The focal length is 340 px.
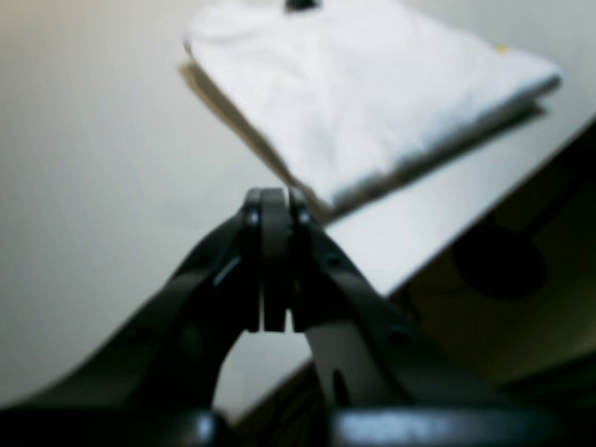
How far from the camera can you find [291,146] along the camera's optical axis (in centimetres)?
26.1

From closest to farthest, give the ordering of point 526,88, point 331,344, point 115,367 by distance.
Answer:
point 115,367 → point 331,344 → point 526,88

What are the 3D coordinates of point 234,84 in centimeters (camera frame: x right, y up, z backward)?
(-5.9, 12.9, -30.9)

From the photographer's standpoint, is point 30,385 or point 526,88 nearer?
point 30,385

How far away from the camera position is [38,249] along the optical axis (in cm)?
24.7

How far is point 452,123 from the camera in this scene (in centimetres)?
25.6

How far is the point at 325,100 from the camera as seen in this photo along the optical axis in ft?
0.942

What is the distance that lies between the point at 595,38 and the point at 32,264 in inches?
20.14

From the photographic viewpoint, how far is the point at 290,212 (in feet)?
0.358

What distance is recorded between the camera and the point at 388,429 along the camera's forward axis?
0.122ft

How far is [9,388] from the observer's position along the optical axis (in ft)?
0.628

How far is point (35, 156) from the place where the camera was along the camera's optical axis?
308mm

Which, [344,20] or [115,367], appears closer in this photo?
[115,367]

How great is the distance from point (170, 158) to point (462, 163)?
0.749 ft

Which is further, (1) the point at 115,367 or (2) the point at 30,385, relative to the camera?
(2) the point at 30,385

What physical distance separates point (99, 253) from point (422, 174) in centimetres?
24.3

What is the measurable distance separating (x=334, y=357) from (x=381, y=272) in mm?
142

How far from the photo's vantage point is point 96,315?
213 millimetres

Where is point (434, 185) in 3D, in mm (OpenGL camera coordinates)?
(94, 26, -243)

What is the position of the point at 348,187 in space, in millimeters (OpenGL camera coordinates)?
(34, 25, -237)

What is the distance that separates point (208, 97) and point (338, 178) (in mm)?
167

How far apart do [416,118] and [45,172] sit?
326mm

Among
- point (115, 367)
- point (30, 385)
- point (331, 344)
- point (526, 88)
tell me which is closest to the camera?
point (115, 367)
